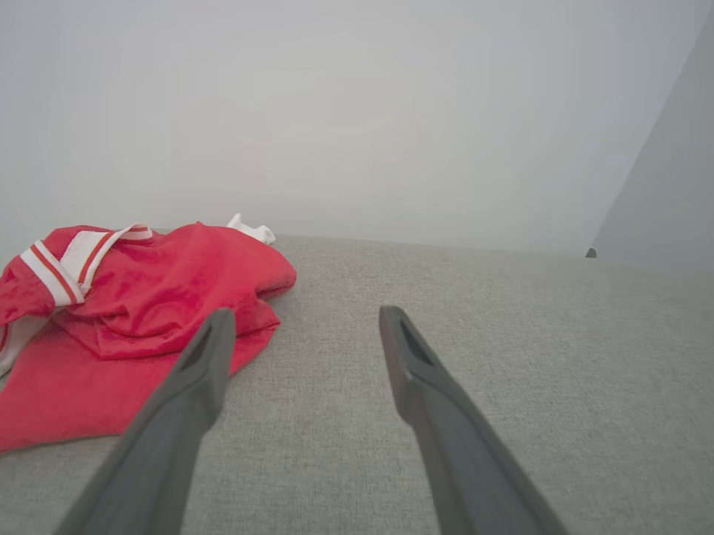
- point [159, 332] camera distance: 0.226 m
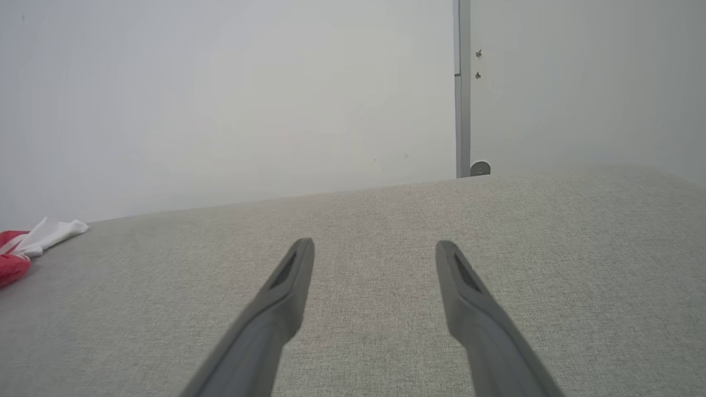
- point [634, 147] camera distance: 0.572 m
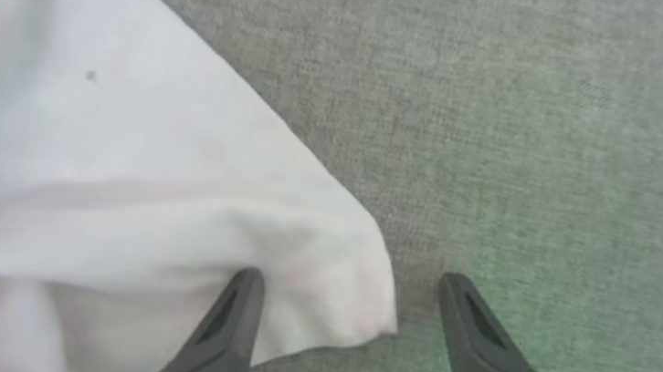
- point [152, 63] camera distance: 0.110 m
